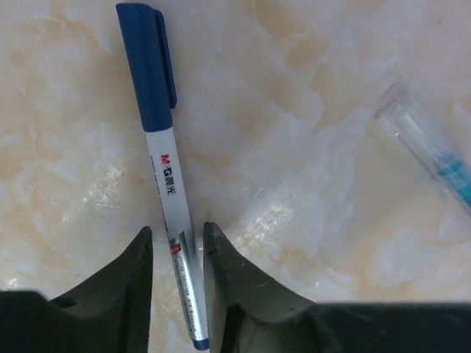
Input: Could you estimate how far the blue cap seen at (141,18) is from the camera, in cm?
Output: Estimated at 11.4 cm.
